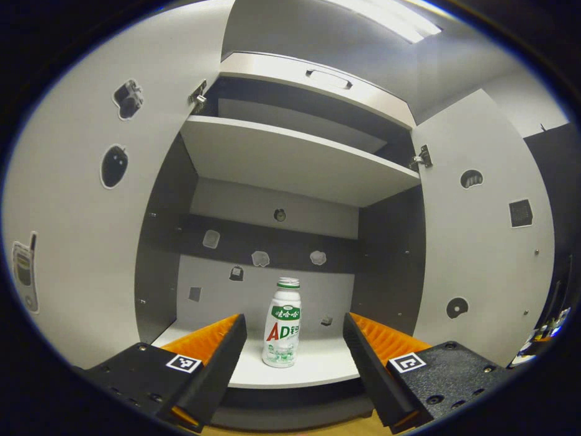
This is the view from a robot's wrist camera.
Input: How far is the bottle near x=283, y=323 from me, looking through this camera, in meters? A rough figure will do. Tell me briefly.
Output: The distance between the lens and the bottle near x=283, y=323 is 0.28 meters.
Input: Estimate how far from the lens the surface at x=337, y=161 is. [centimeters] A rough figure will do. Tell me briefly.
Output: The depth of the surface at x=337, y=161 is 36 centimeters.
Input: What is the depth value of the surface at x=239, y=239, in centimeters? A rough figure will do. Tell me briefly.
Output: The surface at x=239, y=239 lies at roughly 49 centimeters from the camera.
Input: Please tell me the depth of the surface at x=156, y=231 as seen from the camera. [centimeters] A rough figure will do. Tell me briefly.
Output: The z-distance from the camera to the surface at x=156, y=231 is 28 centimeters.
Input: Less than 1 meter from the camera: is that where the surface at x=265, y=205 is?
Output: yes
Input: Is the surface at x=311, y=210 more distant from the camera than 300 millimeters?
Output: yes
